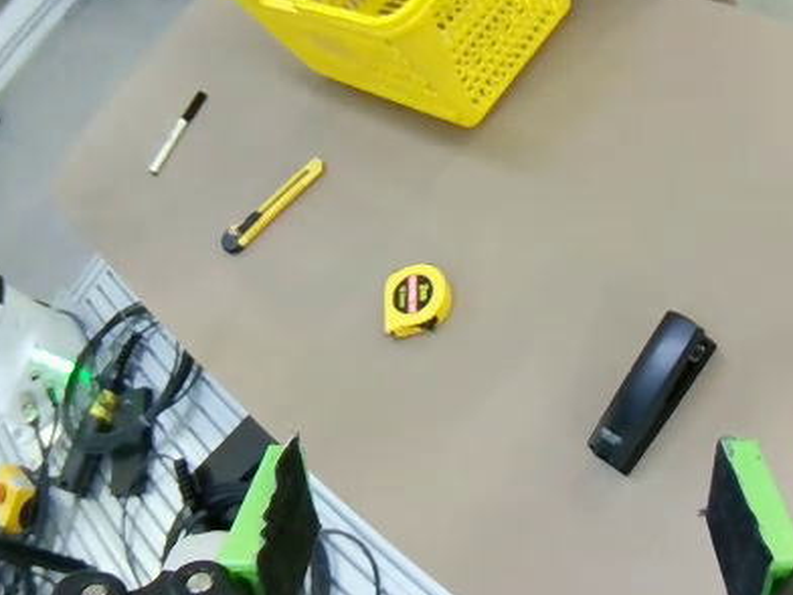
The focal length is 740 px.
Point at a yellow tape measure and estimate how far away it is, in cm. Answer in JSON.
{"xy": [417, 296], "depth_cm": 63.2}
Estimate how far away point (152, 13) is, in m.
3.27
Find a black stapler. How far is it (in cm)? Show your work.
Location: (678, 347)
Opposite edges: (605, 459), (695, 325)
Span in pixels = √((695 - 605)² + (459 - 325)²) = 161 px
True span ≈ 11.2 cm
Depth = focal length · true span / span in pixels = 740 · 11.2 / 161 = 51.5 cm
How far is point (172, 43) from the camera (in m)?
1.10
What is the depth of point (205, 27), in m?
1.08
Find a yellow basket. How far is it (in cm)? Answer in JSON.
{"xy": [427, 9], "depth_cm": 57.1}
